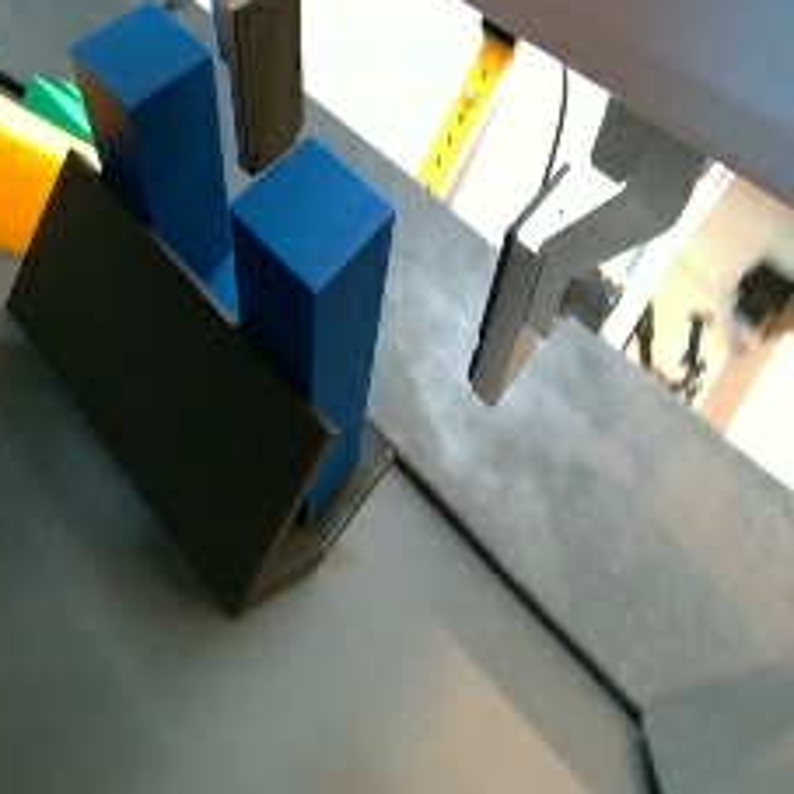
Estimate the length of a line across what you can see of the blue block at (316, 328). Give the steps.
Physical size: about 4.0 cm
Endpoints: (241, 318), (376, 337)
Size in pixels = sqrt((376 - 241)^2 + (337 - 318)^2) = 136 px
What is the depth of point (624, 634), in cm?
33.0
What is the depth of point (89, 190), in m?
0.18
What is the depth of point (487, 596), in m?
0.31
